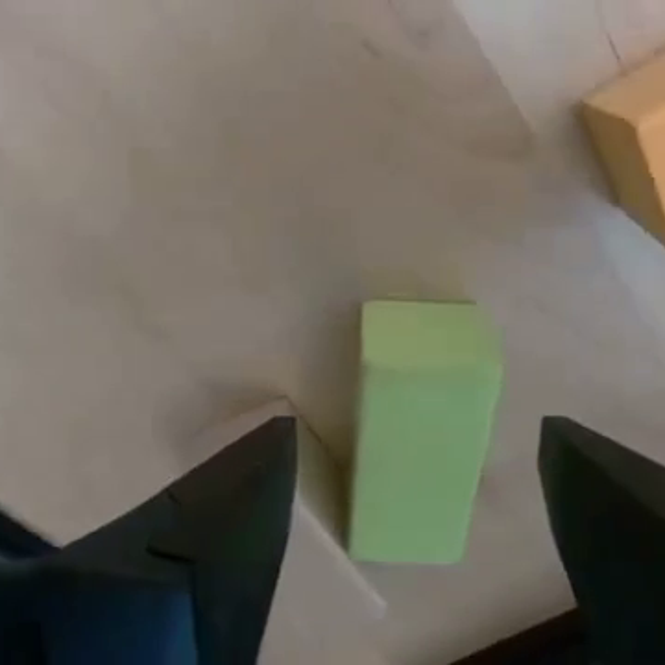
In reality, the green block is 0.029 metres wide.
Taking its longest dimension, the green block measures about 0.066 metres.
Along the camera's viewing axis, the green block is 0.133 metres out.
